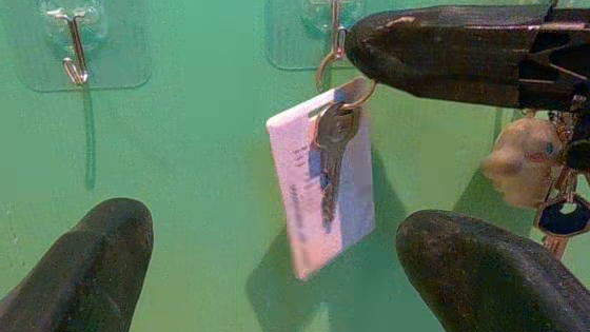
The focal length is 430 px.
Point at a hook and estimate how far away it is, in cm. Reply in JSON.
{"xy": [78, 73], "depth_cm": 17.5}
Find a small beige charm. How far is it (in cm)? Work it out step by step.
Position in the image: (523, 158)
Edges: (504, 200), (540, 119)
Apparent size = √((540 − 504)² + (200 − 119)²) = 89 px
Physical size ≈ 3.6 cm
Depth = focal length × physical size ÷ apparent size = 430 × 3.6 ÷ 89 = 17.4 cm
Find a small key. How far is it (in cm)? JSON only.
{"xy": [338, 125], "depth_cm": 17.6}
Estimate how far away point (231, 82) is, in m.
0.183
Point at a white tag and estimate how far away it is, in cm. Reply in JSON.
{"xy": [317, 242], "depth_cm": 19.8}
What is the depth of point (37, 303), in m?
0.062
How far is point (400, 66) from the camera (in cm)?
14.1
